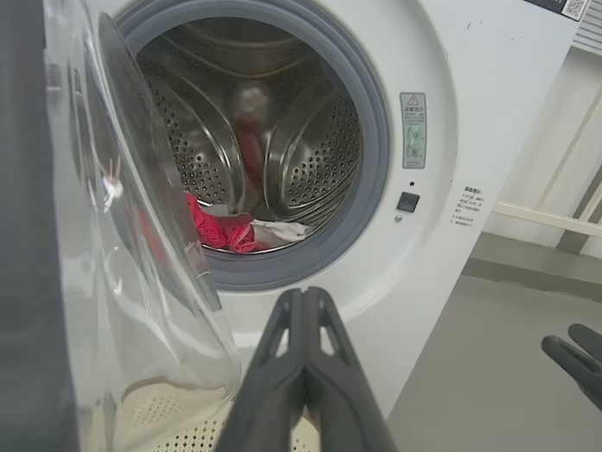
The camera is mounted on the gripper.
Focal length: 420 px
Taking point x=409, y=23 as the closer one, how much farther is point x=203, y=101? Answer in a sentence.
The range offset of point x=203, y=101 beyond point x=409, y=23 is 0.390 m.

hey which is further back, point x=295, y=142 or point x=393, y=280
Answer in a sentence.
Comparing how far point x=295, y=142 and point x=393, y=280 are from the camera, the farther is point x=295, y=142.

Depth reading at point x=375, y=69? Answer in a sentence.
Judging by eye, point x=375, y=69 is 0.439 m from the camera.

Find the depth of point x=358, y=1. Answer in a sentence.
Point x=358, y=1 sits 0.409 m from the camera.

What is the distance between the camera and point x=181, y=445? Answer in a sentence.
The z-distance from the camera to point x=181, y=445 is 0.601 m.

